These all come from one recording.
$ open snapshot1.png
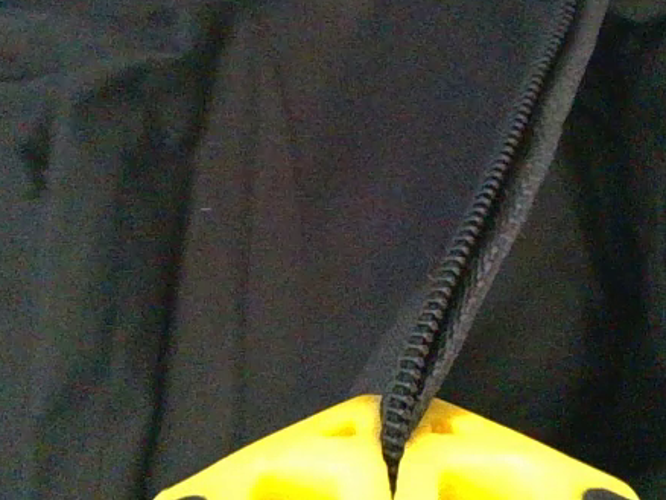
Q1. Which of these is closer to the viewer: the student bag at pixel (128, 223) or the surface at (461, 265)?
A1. Pretty sure it's the surface at (461, 265).

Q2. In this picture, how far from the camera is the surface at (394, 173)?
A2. It's roughly 24.8 centimeters from the lens.

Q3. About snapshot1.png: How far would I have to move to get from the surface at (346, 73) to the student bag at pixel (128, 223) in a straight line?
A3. About 11.1 centimeters, straight-line.

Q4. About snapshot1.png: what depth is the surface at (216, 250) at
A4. That's 25.9 centimeters.

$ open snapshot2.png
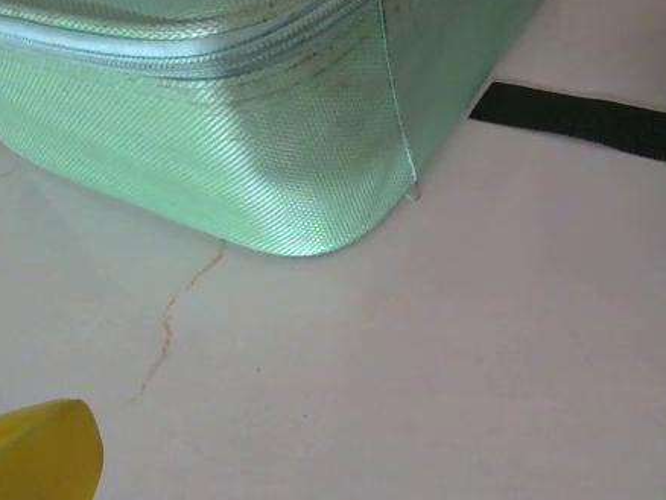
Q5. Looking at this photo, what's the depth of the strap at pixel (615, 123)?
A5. That's 21.7 centimeters.

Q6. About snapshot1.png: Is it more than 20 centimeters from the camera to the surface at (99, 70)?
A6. Yes.

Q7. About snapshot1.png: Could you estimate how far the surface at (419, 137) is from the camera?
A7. Its depth is about 24.6 centimeters.

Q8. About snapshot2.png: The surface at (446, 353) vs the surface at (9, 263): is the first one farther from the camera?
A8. No.

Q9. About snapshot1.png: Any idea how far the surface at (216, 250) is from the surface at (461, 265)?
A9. ~18.4 centimeters

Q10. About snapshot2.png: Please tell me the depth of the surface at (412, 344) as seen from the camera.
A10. Estimated at 18.1 centimeters.

